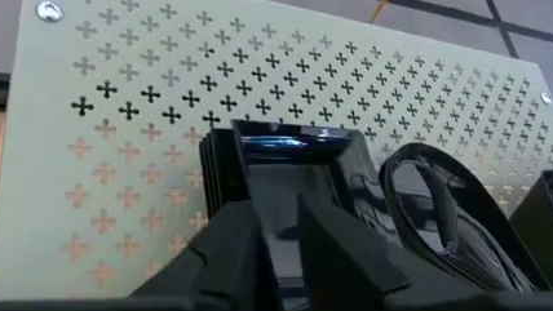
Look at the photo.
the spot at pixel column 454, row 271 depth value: 6.8 inches
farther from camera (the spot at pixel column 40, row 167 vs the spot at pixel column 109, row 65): the spot at pixel column 109, row 65
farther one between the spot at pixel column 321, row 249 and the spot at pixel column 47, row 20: the spot at pixel column 47, row 20
